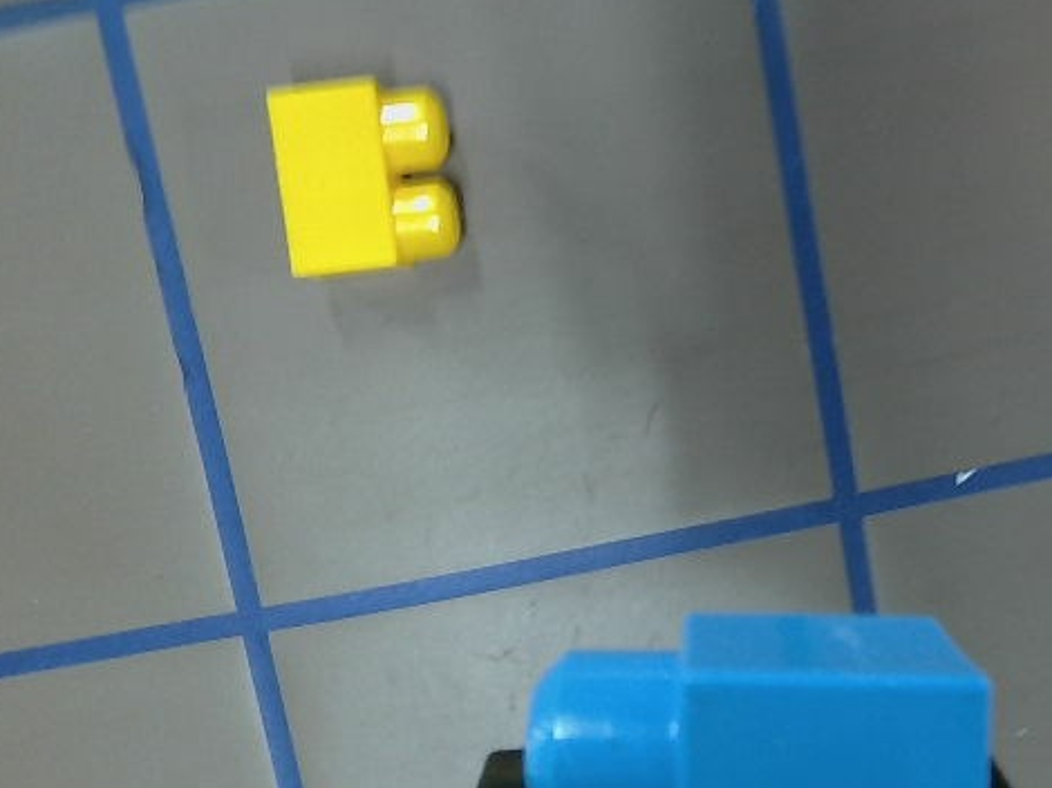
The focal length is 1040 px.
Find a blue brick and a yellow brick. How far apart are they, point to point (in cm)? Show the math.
Blue brick: at (820, 780), depth ≈ 12.4 cm
Yellow brick: at (363, 175), depth ≈ 37.1 cm
Offset across the image ≈ 18.3 cm
Depth offset = 37.1 - 12.4 = 24.7 cm
Total distance = √(offset across the image² + depth offset²) = √(18.3² + 24.7²) = 30.7 cm
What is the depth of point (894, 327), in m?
0.414
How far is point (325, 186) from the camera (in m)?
0.370
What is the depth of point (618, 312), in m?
0.410
